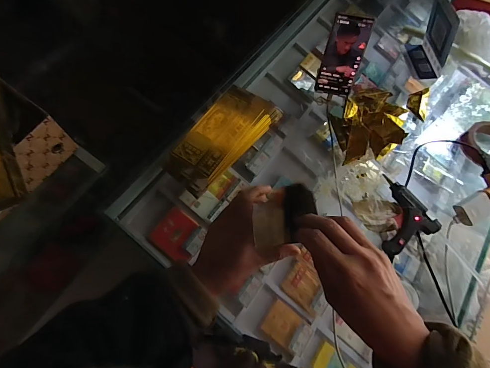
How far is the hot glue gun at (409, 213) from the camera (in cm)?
52.4
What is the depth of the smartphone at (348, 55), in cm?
60.4
